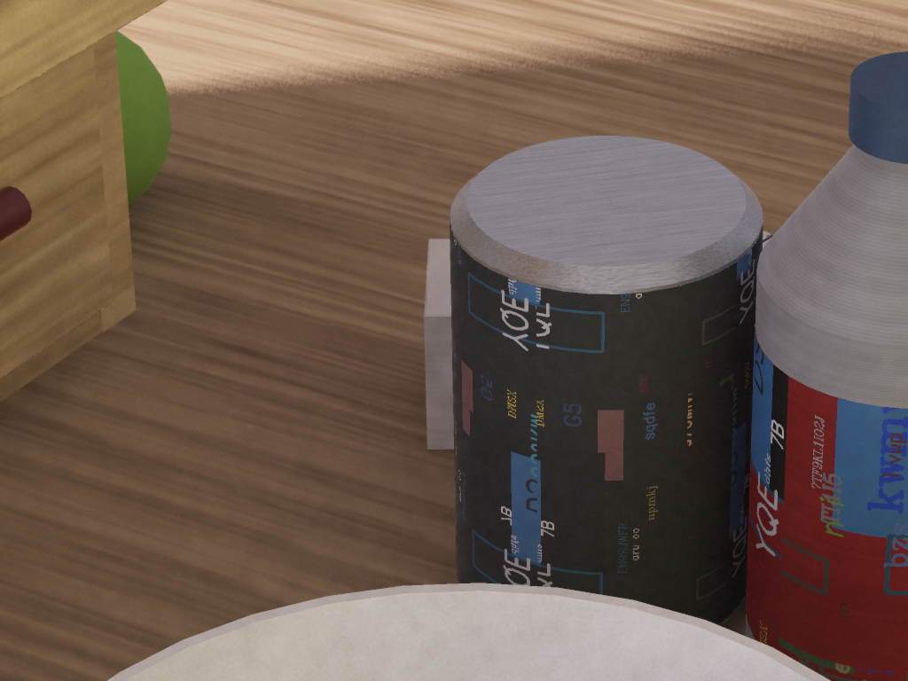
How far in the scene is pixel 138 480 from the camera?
2.952 ft

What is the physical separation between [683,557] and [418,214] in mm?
243

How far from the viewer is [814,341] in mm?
747

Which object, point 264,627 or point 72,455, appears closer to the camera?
point 264,627

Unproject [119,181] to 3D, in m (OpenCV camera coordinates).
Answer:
(-0.094, -0.045, 0.955)

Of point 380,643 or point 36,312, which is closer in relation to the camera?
point 380,643

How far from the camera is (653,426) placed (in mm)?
788

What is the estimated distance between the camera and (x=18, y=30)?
695 mm

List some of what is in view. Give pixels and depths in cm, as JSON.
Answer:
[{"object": "can", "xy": [606, 372], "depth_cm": 77.9}]

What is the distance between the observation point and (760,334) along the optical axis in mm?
769

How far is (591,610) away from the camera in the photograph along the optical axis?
0.732 m

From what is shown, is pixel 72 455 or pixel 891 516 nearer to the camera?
pixel 891 516

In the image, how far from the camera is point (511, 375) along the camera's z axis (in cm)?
78.9

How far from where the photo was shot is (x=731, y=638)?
2.358 ft

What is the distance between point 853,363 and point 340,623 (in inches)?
4.96

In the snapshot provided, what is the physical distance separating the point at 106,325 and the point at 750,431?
0.231 meters

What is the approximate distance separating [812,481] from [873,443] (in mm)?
20

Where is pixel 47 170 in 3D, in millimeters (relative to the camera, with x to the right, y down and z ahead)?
(-109, -45, 905)
